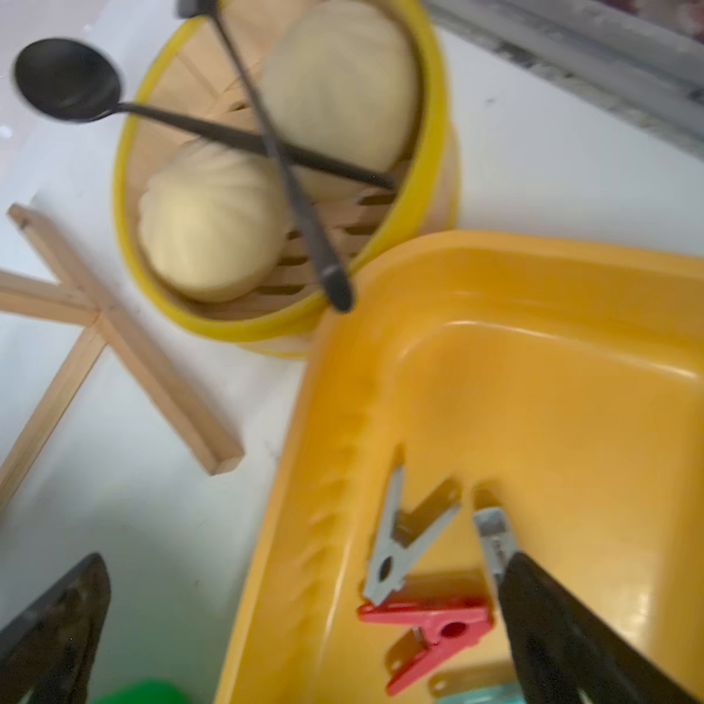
Is the yellow tray at x=650, y=396 right of the gripper or left of it? Reply in plain English.

Hmm, right.

